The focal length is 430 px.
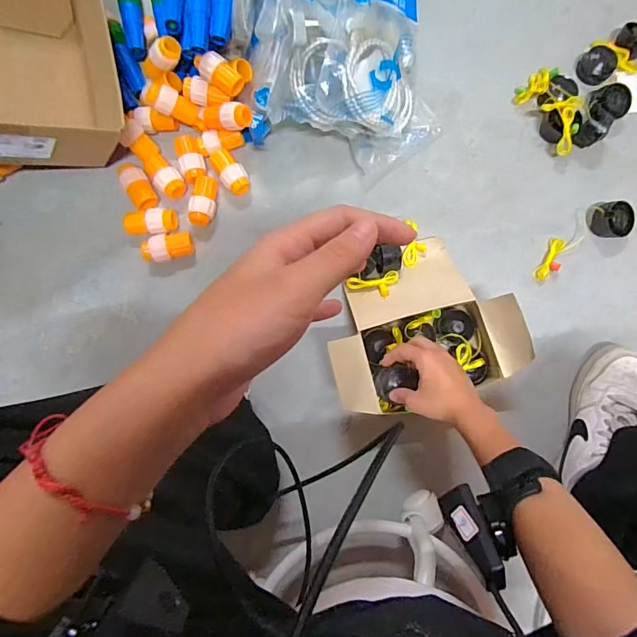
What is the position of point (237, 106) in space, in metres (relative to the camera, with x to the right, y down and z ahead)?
(-0.104, -0.277, 0.551)

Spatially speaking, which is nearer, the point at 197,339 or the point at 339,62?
the point at 197,339

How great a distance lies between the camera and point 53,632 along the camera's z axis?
0.18 meters

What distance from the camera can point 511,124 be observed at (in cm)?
61.1

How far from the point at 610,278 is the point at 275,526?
57.0 centimetres

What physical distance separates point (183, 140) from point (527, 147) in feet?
1.64

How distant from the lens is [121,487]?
16.8cm

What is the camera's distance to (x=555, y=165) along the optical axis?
0.60 metres

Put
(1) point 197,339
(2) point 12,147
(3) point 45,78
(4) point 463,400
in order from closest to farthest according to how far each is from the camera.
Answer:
(1) point 197,339
(4) point 463,400
(2) point 12,147
(3) point 45,78

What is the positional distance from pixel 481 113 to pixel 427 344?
1.243 feet

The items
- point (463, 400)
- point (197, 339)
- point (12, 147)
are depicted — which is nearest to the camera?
point (197, 339)

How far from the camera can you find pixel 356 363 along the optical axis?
0.53m

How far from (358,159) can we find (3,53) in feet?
1.57

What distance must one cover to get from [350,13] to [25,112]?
0.44 m

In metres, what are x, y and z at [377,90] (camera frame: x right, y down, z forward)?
(0.081, -0.308, 0.557)

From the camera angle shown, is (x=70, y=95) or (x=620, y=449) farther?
(x=70, y=95)

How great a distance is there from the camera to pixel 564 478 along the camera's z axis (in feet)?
1.68

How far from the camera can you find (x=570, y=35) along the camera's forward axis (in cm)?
61.1

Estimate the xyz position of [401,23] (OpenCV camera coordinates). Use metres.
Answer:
(0.115, -0.407, 0.560)

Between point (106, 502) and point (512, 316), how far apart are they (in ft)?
1.51

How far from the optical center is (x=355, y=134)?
59.4 cm

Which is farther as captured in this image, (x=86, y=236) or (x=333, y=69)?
(x=86, y=236)

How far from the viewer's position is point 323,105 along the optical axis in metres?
0.53
